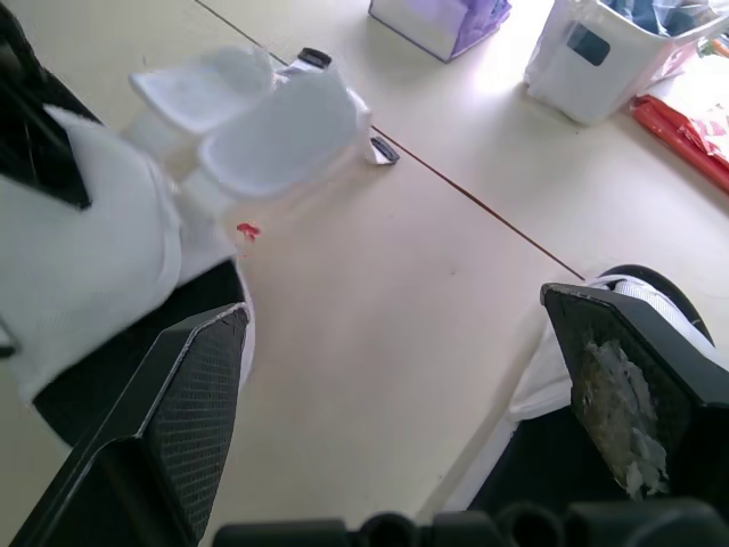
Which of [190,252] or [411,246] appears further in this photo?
[411,246]

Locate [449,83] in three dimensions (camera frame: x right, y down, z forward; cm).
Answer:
(7.0, -16.7, 37.4)

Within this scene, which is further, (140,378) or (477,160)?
(477,160)

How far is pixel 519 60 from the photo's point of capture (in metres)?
0.416

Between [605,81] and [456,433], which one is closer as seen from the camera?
[456,433]

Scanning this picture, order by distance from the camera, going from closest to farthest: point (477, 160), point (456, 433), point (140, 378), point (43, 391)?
point (140, 378)
point (43, 391)
point (456, 433)
point (477, 160)

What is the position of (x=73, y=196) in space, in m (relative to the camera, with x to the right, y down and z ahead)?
(-0.111, -0.031, 0.164)

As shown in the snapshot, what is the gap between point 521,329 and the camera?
264 mm

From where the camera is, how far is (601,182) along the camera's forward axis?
35.0 centimetres

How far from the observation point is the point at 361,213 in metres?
0.279

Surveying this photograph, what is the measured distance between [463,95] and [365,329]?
24.1cm

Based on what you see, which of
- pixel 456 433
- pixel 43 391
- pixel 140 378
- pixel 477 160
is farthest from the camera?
pixel 477 160

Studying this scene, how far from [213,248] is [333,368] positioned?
0.268ft

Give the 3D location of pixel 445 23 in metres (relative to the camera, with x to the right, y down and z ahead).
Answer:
(0.066, -0.215, 0.366)

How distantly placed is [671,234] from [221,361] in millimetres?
368

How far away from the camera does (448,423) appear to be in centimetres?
22.4

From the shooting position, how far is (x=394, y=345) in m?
0.236

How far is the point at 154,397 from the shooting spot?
63mm

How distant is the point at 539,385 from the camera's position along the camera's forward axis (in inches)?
9.70

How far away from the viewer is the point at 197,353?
0.247 ft

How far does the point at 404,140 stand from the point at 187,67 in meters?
0.154

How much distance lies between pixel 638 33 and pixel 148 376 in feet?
1.253

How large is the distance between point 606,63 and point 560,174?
0.091m
